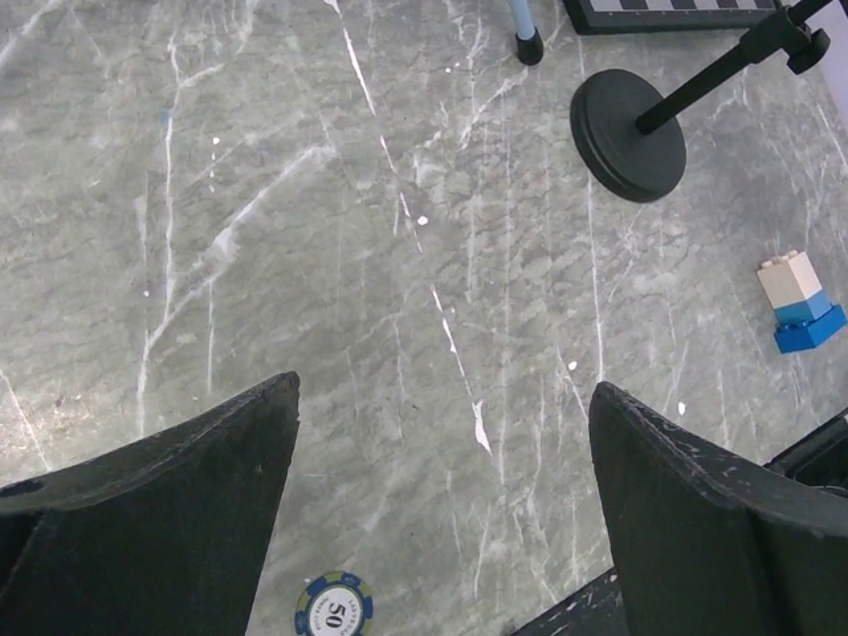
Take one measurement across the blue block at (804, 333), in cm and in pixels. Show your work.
True size ~ 6.7 cm
Endpoints: (778, 343), (845, 319)
Apparent size = sqrt((845 - 778)**2 + (343 - 319)**2) = 71 px
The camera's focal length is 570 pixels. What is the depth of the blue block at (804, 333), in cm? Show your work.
Depth = focal length * true size / apparent size = 570 * 6.7 / 71 = 53.8 cm
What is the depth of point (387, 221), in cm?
35.7
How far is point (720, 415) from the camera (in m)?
0.46
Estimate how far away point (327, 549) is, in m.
0.30
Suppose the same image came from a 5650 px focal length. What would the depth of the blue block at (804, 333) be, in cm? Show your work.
Depth = focal length * true size / apparent size = 5650 * 6.7 / 71 = 533.2 cm
